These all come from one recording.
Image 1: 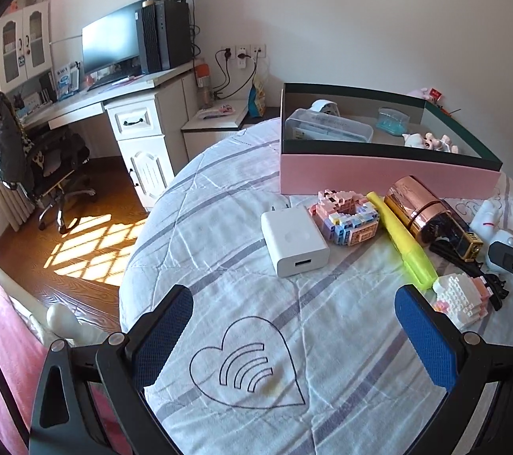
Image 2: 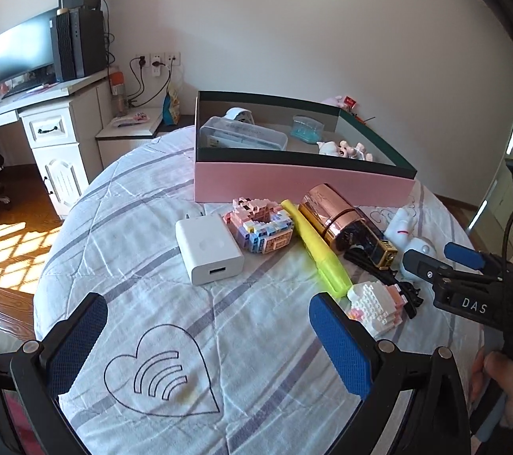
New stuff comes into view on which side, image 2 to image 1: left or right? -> Left.
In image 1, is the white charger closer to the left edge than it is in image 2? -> No.
